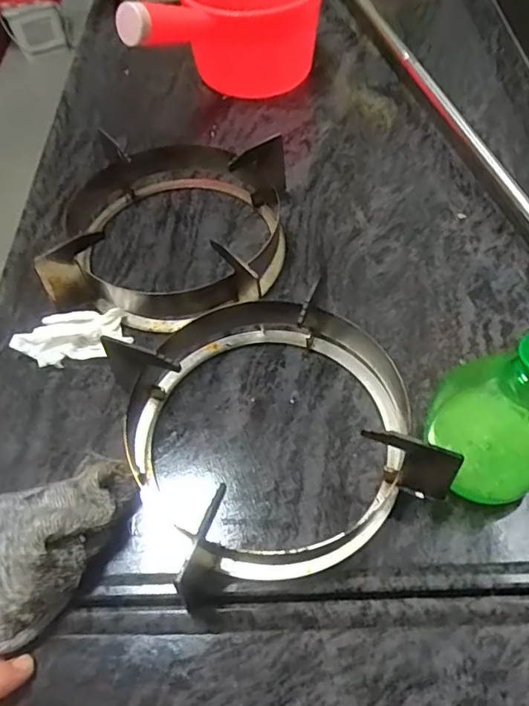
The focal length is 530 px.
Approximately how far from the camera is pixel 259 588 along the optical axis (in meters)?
0.34

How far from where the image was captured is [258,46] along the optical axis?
0.59m

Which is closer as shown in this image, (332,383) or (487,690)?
(487,690)

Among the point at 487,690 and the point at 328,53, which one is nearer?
the point at 487,690

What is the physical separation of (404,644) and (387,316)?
255 millimetres

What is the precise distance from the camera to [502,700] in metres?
0.31

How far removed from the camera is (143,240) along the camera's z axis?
1.697ft

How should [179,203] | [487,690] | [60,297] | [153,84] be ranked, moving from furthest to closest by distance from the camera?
1. [153,84]
2. [179,203]
3. [60,297]
4. [487,690]

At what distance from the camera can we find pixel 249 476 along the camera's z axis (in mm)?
385

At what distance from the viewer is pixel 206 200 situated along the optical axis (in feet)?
1.80

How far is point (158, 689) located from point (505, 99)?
690mm

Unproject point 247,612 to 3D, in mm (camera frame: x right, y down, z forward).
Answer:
(-11, 164, 333)

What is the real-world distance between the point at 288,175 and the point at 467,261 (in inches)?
8.39

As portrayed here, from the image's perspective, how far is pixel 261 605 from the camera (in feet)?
1.10

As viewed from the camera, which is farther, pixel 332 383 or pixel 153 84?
pixel 153 84

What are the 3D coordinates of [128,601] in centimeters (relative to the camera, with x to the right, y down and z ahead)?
(-8.8, 16.0, 33.9)

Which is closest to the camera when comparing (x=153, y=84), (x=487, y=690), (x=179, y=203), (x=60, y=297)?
(x=487, y=690)

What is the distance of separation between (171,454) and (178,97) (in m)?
0.51

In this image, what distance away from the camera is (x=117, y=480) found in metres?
0.36

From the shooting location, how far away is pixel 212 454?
1.302ft

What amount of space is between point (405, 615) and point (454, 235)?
0.34m

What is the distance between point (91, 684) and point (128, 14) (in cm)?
54.9

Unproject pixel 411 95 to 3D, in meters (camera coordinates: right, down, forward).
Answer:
(0.175, -0.306, 0.626)
